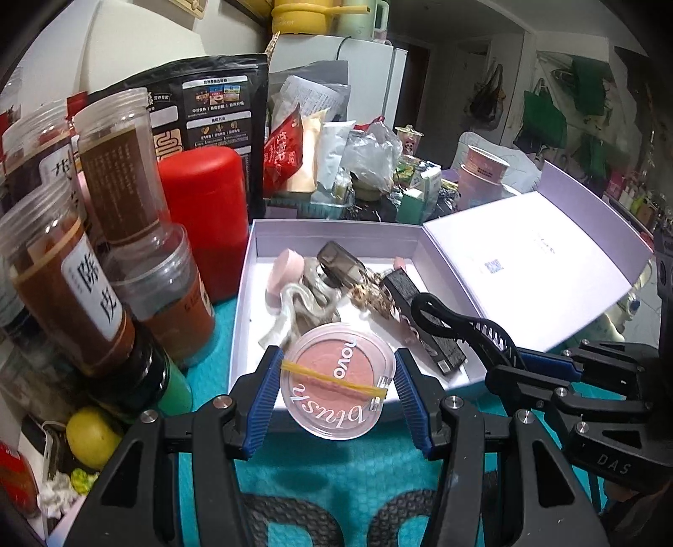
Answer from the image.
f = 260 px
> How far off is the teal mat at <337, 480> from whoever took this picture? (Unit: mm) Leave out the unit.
154
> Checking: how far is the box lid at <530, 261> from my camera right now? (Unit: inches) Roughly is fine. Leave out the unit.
9
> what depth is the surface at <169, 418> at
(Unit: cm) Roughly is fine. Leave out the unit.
7
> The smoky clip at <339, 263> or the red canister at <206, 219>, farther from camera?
smoky clip
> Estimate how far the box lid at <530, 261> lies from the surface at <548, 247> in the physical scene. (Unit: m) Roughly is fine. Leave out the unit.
0.04
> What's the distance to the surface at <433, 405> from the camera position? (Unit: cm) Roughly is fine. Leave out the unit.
8
